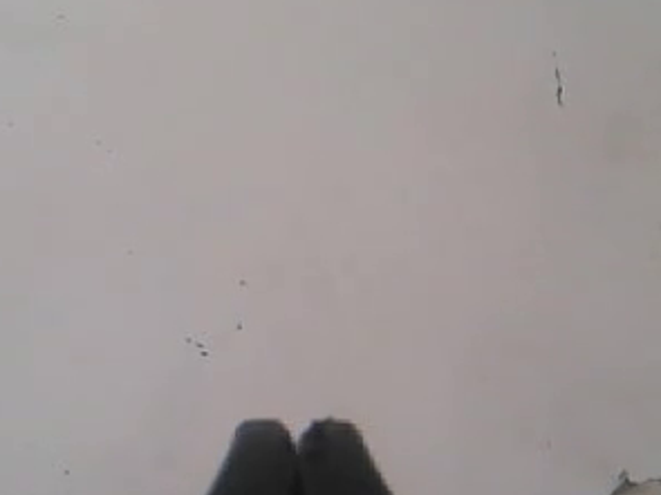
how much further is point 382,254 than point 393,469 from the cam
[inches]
approximately 2.6 inches
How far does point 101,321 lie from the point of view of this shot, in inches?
approximately 13.7 inches
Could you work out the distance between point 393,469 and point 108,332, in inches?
approximately 3.8 inches
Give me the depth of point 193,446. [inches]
approximately 12.6 inches
